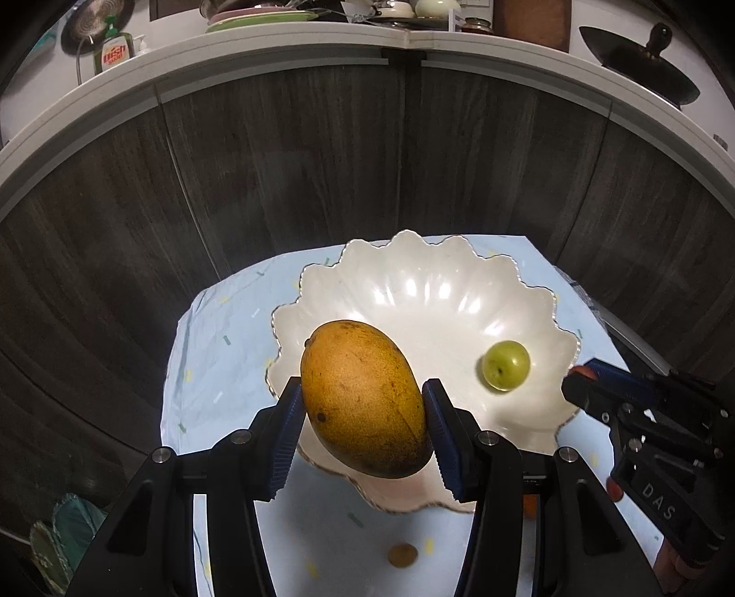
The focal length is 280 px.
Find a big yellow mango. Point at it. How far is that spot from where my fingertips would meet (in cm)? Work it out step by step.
Where the fingertips would meet: pixel (362, 384), depth ≈ 13.1 cm
Big yellow mango: pixel (364, 397), depth ≈ 9.9 cm
Forward = object depth - fingertip depth = 9.9 - 13.1 = -3.2 cm
Right of the fingertips ≈ 0.1 cm
Down from the fingertips ≈ -0.4 cm
Total distance = √(forward² + right² + down²) = √((-3.2)² + 0.1² + (-0.4)²) = 3.2 cm
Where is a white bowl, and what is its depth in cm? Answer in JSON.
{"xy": [426, 294], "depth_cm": 32.0}
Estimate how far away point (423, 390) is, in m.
0.114
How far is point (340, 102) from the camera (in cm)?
37.2
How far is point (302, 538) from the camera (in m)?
0.170
